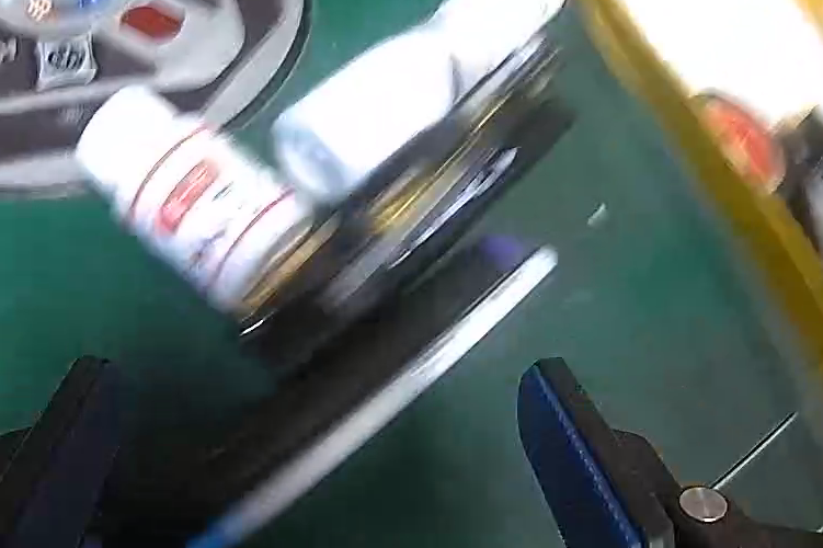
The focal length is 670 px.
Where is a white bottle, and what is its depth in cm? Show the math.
Position in the image: (180, 183)
Edges: (143, 243), (228, 138)
Span in pixels = √((228 − 143)² + (243 − 138)²) = 135 px
Physical span ≈ 3.4 cm
Depth = focal length × physical span ÷ span in pixels = 670 × 3.4 ÷ 135 = 16.9 cm
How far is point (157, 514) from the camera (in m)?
0.147
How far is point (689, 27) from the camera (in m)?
0.286
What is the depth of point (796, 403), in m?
0.195
